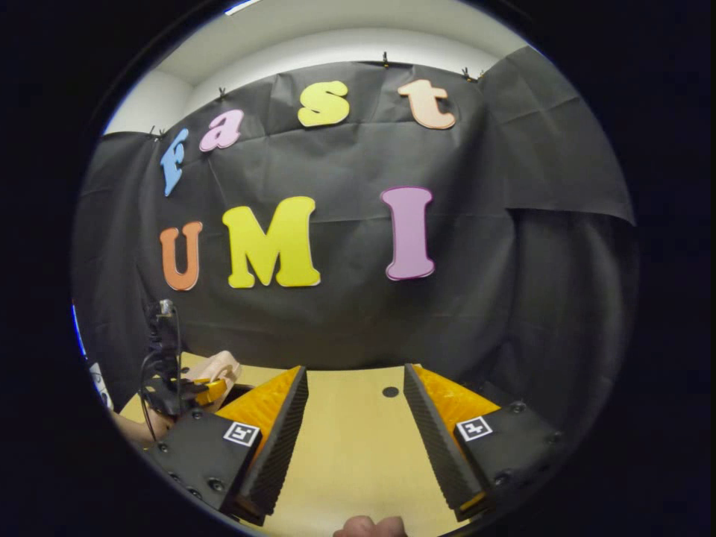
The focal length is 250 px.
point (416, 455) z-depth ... 415 millimeters
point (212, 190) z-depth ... 778 millimeters
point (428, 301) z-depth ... 815 millimeters
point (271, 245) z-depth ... 781 millimeters
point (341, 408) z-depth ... 637 millimeters
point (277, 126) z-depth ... 719 millimeters
